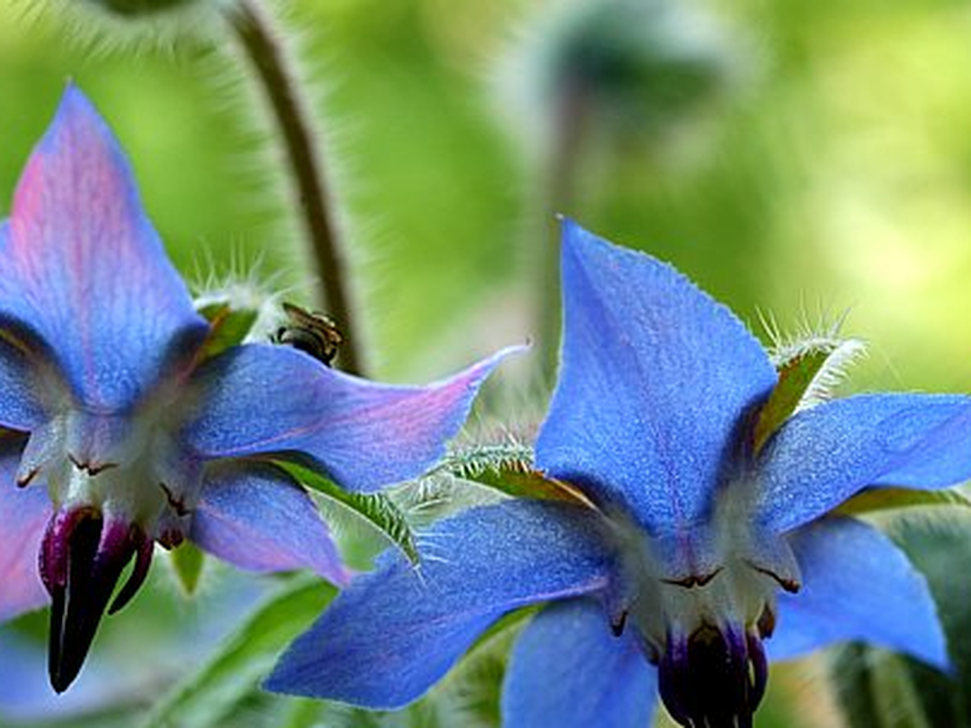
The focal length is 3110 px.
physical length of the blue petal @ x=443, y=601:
11 mm
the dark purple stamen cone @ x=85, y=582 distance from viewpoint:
94 mm
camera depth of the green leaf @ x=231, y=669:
108 mm
